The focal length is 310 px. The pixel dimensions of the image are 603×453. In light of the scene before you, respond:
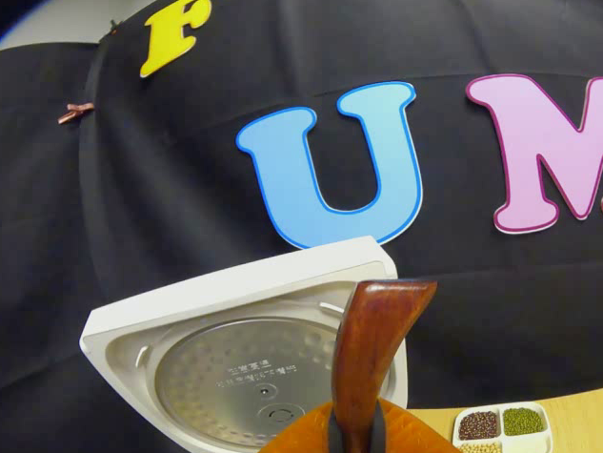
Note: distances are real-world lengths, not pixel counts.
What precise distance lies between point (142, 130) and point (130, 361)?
0.64 meters

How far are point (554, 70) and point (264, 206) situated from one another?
62.2 centimetres

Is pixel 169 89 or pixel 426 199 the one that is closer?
pixel 426 199

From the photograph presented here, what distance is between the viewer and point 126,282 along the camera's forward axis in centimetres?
65.6

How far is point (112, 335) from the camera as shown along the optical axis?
0.522 ft

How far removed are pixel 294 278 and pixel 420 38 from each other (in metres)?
0.53

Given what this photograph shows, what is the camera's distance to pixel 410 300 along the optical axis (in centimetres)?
9.7

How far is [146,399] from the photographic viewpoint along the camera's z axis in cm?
18.1

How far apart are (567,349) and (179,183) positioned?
88.1cm

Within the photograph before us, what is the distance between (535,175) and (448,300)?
0.29 meters

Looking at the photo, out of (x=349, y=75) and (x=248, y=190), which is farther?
(x=248, y=190)

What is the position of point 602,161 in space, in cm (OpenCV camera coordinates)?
(49.4, -15.6, 31.5)

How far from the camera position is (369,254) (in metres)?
0.19

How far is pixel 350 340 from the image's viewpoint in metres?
0.10

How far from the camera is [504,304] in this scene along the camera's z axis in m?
0.43

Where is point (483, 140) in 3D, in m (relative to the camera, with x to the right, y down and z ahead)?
(0.282, -0.169, 0.413)

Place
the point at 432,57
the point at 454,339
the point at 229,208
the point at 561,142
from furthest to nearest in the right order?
the point at 229,208, the point at 454,339, the point at 432,57, the point at 561,142

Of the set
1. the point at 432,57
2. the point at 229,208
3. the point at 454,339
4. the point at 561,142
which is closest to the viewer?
the point at 561,142

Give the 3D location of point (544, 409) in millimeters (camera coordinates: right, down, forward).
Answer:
(394, 337, 294)

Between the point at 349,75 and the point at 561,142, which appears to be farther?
the point at 349,75

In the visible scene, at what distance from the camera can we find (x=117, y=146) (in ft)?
2.10

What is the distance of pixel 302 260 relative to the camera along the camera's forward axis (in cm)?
19.4

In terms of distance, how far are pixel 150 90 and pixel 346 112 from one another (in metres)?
0.50
